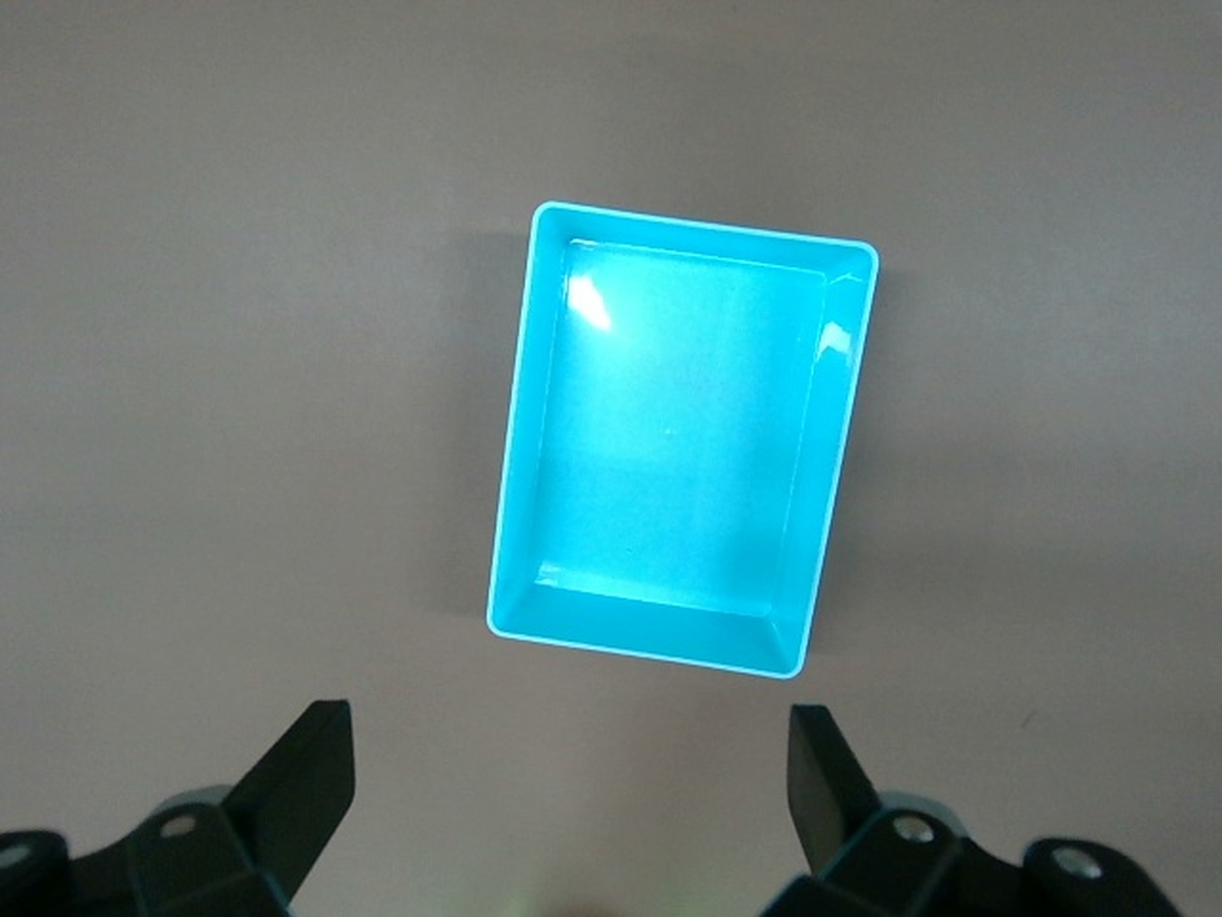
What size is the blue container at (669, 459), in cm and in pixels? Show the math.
Real size ≈ 32.3 cm
Edge pixels: (651, 657), (707, 224)
Apparent size = √((707 − 651)² + (657 − 224)²) = 437 px
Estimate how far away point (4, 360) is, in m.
0.647
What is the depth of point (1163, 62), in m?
0.572
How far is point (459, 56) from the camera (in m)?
0.593
